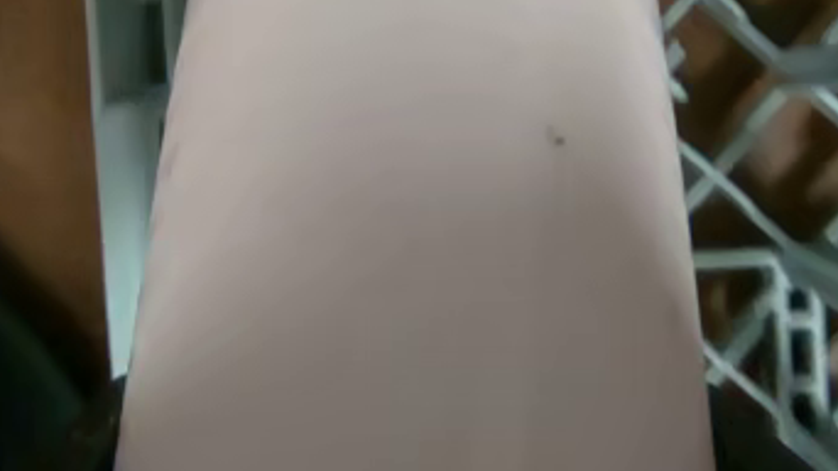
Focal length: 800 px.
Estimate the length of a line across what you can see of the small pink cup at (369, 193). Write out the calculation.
True size: about 5.5 cm
Edge pixels: (155, 193), (682, 193)
Apparent size = 682 - 155 = 527 px
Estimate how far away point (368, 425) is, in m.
0.061
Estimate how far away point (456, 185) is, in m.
0.068
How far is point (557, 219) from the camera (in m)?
0.070
